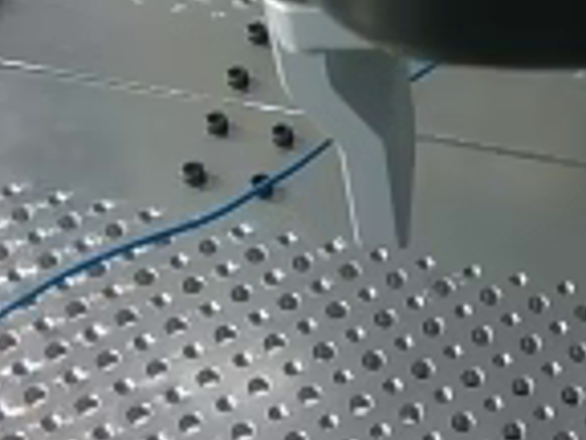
- How far is the spot at (474, 429) from where the picture was taken? Report lengths in cm.
= 47.0
- Give an estimate of the distance between the spot at (250, 266) and the spot at (6, 266). Report lengths in cm.
= 9.7
- i need the depth for the spot at (59, 34)
Report lengths in cm.
= 61.7
- Can you tell how far the spot at (6, 266) is from the camera? Report lengths in cm.
= 53.6
- Which is the more faraway one, the spot at (539, 132) or the spot at (221, 433)?
= spot at (539, 132)
- Could you estimate how far the spot at (250, 266) is from the camera? Report lengths in cm.
= 52.5
